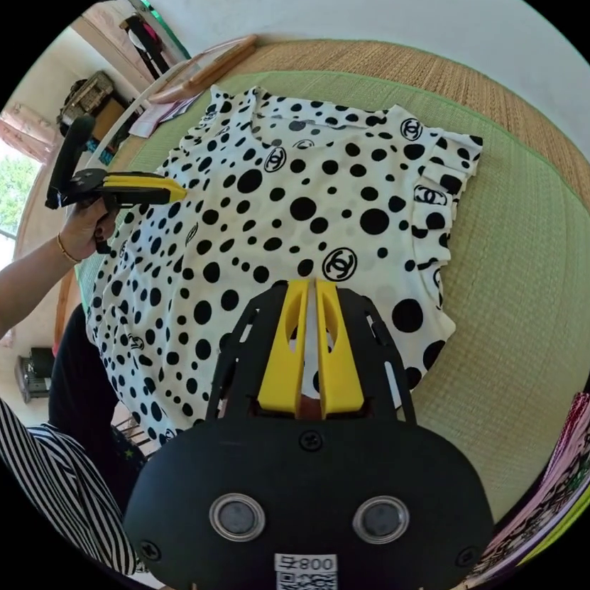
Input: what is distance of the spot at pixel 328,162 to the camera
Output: It's about 18.9 centimeters away.
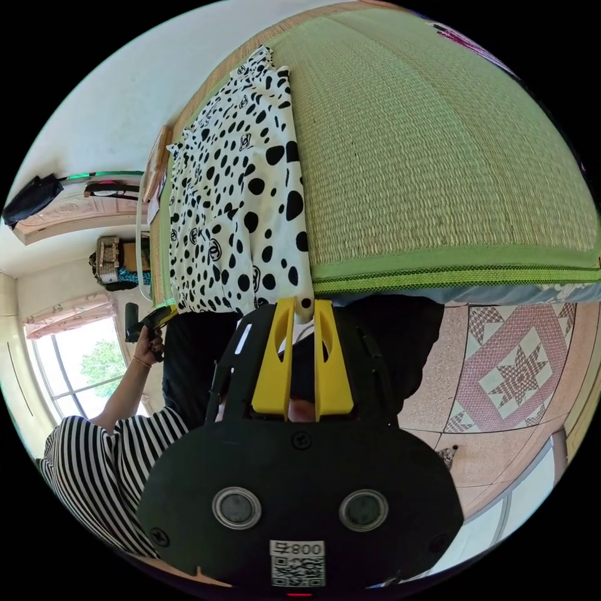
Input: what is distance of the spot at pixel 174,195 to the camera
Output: It's about 38.9 centimeters away.
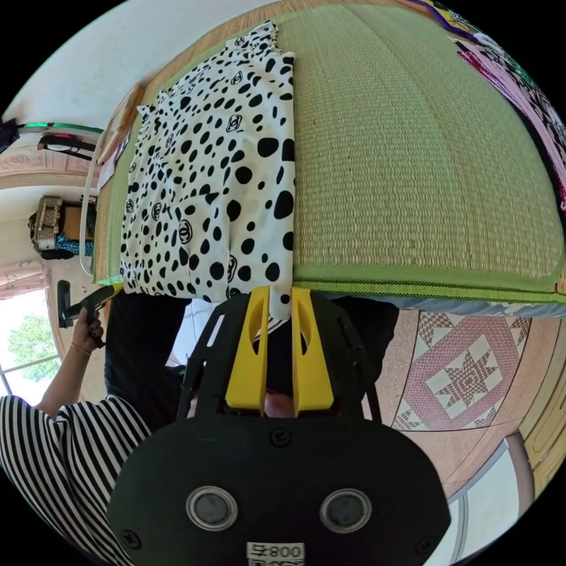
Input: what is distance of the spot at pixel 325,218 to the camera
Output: It's about 15.8 centimeters away.
